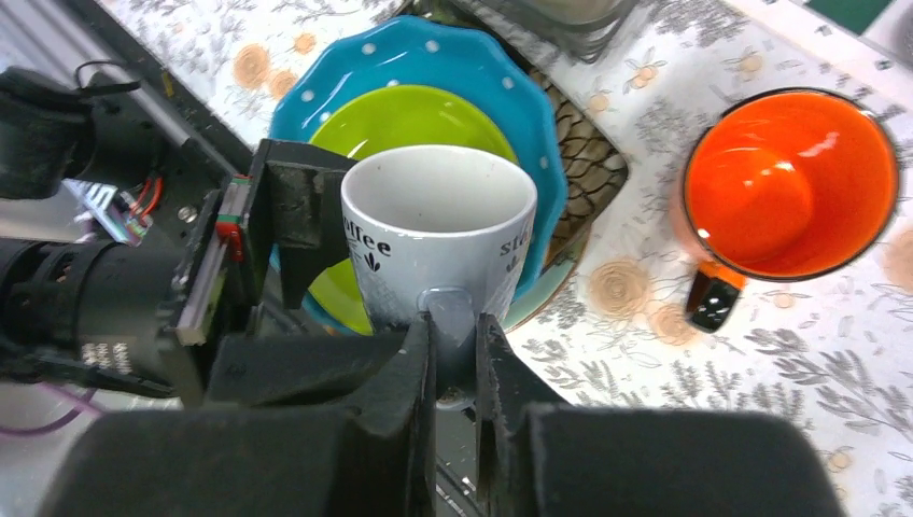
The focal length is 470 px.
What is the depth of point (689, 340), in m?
0.302
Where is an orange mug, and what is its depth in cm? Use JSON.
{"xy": [784, 199], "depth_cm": 28.2}
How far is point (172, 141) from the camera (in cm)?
42.4
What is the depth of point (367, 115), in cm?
28.1
